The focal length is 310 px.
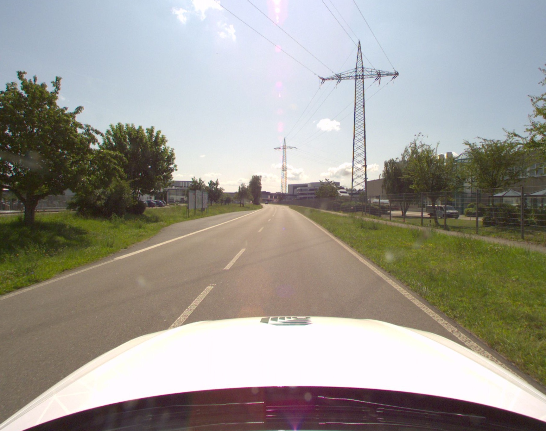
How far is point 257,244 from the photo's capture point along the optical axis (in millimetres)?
11078

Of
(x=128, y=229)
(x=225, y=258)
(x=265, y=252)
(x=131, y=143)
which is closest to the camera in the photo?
(x=225, y=258)

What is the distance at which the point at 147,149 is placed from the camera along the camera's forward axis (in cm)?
2290

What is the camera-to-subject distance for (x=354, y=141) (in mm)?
62199

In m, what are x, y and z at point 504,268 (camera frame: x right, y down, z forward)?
(4.87, 1.09, 6.39)

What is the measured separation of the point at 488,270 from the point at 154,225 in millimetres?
17558

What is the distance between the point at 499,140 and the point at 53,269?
1777 centimetres

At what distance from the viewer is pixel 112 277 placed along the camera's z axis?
6.48m

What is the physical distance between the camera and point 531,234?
39.2 feet

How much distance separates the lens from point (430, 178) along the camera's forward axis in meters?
20.0

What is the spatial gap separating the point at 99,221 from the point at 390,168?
129 feet

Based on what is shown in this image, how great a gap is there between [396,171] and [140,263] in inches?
1689

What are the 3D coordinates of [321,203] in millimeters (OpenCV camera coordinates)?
(9339, -2254, 58065)

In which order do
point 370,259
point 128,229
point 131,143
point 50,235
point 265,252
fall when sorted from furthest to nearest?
1. point 131,143
2. point 128,229
3. point 50,235
4. point 265,252
5. point 370,259

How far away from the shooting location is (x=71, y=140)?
10784 mm

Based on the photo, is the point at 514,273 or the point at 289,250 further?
the point at 289,250

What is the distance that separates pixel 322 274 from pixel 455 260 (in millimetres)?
3772

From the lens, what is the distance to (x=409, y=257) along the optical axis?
7.85 meters

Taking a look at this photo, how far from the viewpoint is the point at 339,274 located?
21.2 feet

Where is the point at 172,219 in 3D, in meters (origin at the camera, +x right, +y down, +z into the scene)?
(-8.07, 0.30, 25.04)

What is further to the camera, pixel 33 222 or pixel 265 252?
pixel 33 222

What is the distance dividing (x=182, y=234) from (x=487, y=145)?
15.5 m

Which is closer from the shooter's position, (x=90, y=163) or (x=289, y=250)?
(x=289, y=250)
